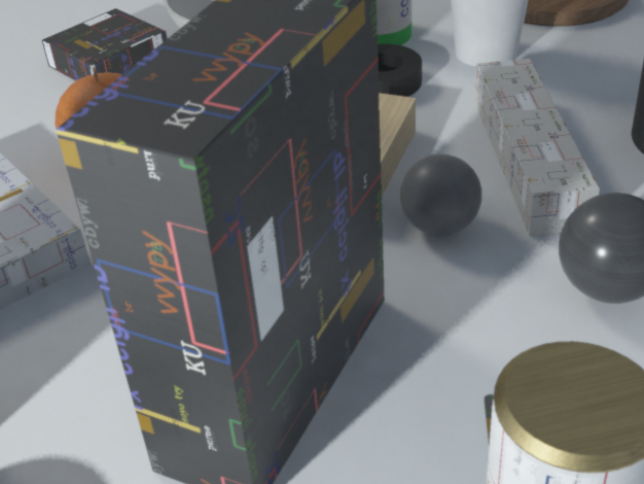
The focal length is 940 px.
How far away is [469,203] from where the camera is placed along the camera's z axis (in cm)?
60.2

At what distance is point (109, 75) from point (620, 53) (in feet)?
1.423

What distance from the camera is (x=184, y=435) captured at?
45.9cm

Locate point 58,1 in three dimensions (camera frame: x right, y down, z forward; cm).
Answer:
(-26.6, -24.2, 96.0)

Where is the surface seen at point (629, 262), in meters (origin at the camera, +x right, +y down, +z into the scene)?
(0.174, 0.011, 0.528)

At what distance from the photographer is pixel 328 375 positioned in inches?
20.60

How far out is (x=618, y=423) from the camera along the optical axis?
1.140 feet

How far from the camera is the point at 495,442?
369 millimetres

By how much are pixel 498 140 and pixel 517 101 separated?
33mm

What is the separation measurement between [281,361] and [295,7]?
16.7 centimetres

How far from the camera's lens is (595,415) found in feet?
1.153

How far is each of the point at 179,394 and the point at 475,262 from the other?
245mm

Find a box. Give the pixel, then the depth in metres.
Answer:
[102, 44], 0.820 metres

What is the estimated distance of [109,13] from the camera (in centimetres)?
86.7

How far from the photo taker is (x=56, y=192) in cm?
70.0
